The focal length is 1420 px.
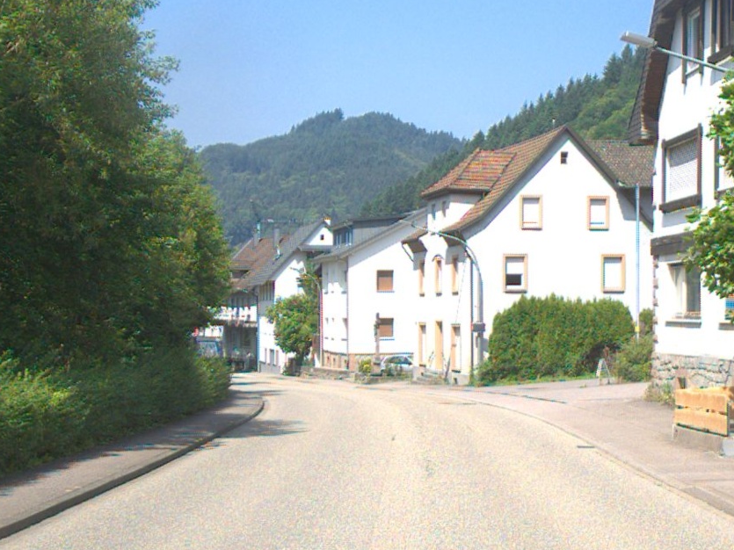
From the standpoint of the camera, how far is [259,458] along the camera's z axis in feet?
73.8

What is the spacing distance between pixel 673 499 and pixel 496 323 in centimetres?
4744

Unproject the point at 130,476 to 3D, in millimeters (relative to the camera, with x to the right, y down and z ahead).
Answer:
(-3199, 2608, 19343)

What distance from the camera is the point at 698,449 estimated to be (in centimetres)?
2183

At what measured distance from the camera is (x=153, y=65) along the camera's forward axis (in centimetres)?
2878

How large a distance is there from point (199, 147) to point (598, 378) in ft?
69.8

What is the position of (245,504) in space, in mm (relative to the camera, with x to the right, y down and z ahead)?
(-1300, 2355, 15280)

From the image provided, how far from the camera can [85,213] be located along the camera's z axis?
27755 mm

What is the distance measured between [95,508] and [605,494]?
18.9ft

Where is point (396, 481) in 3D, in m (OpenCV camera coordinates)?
(0.35, 2.40, 17.28)

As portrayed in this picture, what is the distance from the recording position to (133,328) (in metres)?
45.6

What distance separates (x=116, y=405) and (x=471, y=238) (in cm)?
4405

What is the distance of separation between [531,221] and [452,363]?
309 inches

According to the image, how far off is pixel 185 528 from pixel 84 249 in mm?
15066

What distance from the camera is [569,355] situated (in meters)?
63.1

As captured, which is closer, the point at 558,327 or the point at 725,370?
the point at 725,370

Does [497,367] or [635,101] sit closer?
[635,101]

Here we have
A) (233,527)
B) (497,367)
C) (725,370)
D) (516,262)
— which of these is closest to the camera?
(233,527)

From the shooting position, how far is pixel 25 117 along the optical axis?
2668 cm

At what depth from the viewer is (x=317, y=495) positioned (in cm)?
1601

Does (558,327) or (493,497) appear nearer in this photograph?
(493,497)

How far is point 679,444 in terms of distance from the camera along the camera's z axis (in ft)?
75.9

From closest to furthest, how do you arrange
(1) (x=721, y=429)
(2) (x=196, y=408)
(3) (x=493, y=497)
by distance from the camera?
1. (3) (x=493, y=497)
2. (1) (x=721, y=429)
3. (2) (x=196, y=408)
